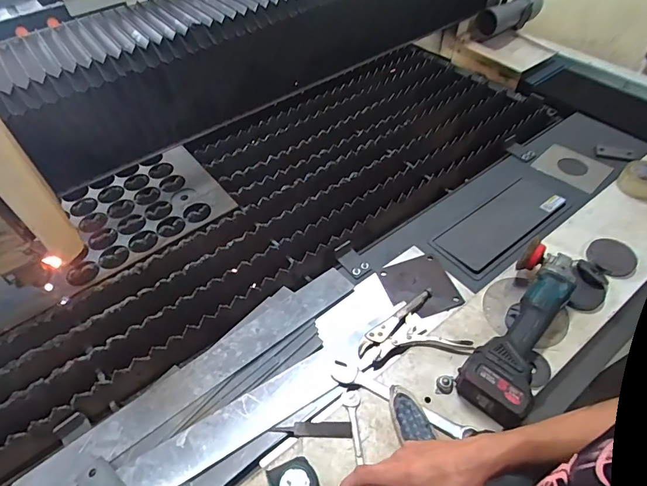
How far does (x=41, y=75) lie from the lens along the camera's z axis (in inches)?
35.46

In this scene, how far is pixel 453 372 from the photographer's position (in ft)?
2.538

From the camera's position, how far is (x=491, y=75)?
1407mm

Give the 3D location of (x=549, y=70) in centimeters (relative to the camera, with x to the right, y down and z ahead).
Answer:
(73.3, -55.8, 133.1)

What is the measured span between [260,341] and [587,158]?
986 millimetres

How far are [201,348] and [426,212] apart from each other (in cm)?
65.2

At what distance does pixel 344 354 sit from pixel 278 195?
1.691ft

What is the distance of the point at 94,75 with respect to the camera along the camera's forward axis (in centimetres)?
94.1

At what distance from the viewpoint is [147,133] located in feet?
3.635

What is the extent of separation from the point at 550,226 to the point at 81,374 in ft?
3.606

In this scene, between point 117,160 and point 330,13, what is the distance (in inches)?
28.62

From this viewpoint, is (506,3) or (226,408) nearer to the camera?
(226,408)

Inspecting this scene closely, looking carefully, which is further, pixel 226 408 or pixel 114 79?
pixel 114 79

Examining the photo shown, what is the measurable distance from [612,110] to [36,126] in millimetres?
1544

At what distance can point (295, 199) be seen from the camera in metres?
1.157

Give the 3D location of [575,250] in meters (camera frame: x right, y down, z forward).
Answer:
(0.572, 0.018, 0.930)

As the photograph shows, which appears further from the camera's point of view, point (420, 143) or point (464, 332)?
point (420, 143)

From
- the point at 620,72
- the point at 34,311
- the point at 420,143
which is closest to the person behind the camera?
the point at 34,311

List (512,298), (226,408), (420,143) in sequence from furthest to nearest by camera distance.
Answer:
(420,143)
(512,298)
(226,408)

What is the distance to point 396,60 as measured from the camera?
1481 millimetres

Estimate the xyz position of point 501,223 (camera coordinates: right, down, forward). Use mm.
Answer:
(433, -46, 1002)

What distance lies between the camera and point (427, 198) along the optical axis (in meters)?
1.152

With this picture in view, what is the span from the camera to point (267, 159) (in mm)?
1264
